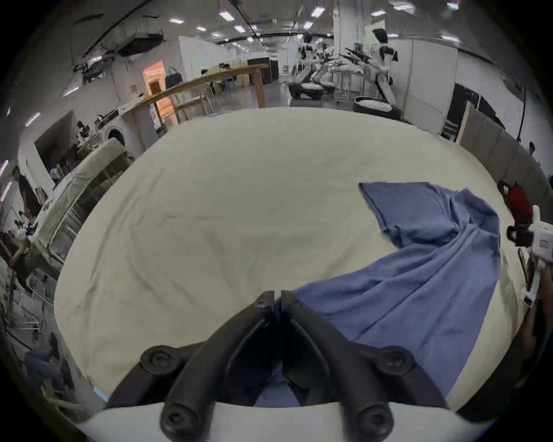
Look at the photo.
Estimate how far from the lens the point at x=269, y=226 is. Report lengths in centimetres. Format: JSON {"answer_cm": 24.7}
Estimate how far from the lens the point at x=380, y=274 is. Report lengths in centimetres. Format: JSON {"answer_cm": 17.7}
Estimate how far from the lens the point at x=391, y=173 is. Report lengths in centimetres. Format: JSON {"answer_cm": 32.5}
